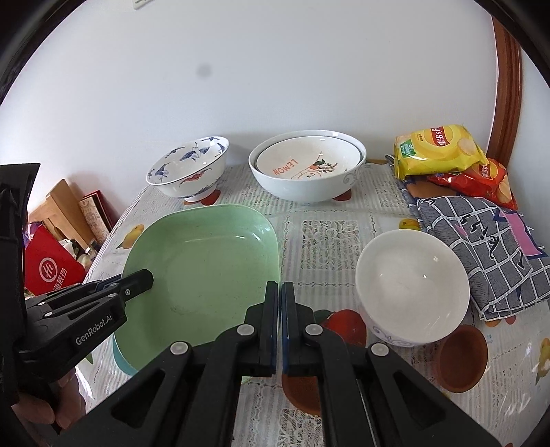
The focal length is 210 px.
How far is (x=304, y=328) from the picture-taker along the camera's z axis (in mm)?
78

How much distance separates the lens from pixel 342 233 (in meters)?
0.281

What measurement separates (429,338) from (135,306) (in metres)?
0.247

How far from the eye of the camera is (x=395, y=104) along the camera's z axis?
1.097 feet

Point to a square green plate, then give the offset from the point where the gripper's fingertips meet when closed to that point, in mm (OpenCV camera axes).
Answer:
(206, 261), offset (-67, -12, 53)

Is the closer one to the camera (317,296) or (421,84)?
(317,296)

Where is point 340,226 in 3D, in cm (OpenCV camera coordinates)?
(8.6, -1.1, 28.9)

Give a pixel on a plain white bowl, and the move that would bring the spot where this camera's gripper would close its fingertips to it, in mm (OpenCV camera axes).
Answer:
(413, 285), offset (153, 23, 75)

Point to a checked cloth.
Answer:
(481, 248)

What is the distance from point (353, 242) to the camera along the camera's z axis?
0.270 metres

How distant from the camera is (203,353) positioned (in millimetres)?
66

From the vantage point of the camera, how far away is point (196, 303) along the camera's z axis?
16.3 centimetres

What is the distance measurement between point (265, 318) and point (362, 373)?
0.153ft

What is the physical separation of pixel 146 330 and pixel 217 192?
318 mm

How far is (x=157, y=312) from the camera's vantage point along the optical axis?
16.0cm

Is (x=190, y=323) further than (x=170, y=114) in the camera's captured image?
No

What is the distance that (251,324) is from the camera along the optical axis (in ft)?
0.273

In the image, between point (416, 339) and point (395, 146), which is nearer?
point (416, 339)

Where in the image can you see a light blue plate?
(120, 358)

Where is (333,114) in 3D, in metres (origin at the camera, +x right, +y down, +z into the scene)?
(0.111, -0.247, 0.378)

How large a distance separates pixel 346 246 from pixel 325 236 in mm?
32

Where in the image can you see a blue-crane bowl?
(187, 169)
